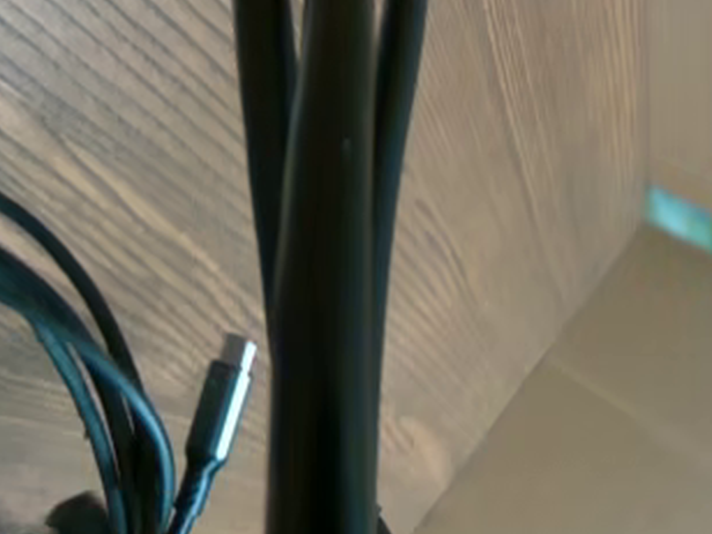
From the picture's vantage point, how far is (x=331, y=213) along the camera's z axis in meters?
0.067

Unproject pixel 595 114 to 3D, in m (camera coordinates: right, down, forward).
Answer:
(0.203, -0.130, 0.644)

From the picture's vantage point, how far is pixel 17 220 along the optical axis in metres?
0.283

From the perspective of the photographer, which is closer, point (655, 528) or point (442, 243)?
point (442, 243)

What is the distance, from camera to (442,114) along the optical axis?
467mm

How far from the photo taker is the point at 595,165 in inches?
27.74

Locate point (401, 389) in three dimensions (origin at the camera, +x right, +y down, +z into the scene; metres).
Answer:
(0.037, 0.103, 0.630)

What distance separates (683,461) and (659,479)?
3.1 centimetres

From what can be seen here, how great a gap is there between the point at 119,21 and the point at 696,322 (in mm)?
759

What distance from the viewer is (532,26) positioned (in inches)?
19.53

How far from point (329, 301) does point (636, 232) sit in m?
0.917

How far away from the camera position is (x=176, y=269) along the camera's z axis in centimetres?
36.0

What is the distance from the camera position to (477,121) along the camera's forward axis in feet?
1.653

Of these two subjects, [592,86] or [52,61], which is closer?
[52,61]

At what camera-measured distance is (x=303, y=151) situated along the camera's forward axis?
7.0 cm

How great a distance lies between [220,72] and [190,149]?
0.116ft

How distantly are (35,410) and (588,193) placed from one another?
1.809ft

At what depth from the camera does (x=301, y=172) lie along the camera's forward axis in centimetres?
6.9

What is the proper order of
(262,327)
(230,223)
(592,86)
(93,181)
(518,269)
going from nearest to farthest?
(93,181) → (230,223) → (262,327) → (592,86) → (518,269)

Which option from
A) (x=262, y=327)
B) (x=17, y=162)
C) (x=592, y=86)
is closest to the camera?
(x=17, y=162)

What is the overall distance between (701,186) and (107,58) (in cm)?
69.2

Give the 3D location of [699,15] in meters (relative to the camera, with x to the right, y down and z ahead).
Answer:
(0.265, -0.194, 0.584)

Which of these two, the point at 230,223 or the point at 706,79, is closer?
the point at 230,223
